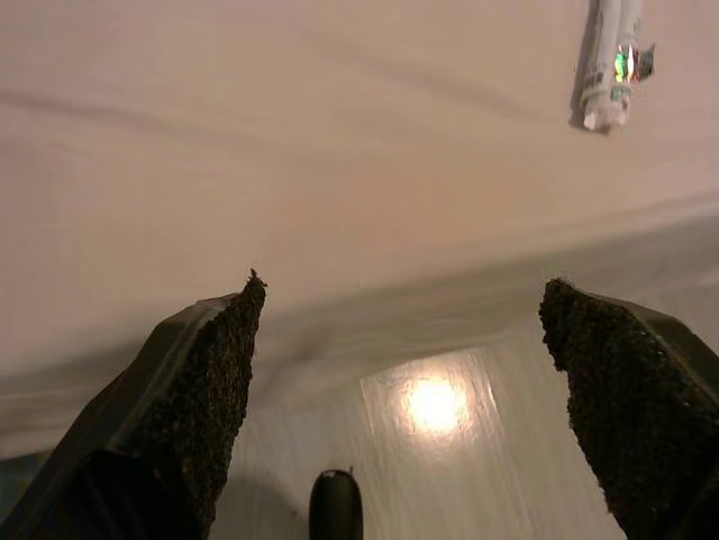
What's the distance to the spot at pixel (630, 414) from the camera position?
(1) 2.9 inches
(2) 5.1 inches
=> (1)
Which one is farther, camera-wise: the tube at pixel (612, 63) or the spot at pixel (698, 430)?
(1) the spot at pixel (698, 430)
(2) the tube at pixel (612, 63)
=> (2)
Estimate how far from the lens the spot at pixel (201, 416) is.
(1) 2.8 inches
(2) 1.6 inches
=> (1)
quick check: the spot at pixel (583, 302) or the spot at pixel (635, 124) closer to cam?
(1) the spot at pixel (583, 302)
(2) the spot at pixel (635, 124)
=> (1)
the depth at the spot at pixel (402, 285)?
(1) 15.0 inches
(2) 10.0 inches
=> (2)
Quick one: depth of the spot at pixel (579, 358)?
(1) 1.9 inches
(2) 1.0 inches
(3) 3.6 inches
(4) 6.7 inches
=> (3)
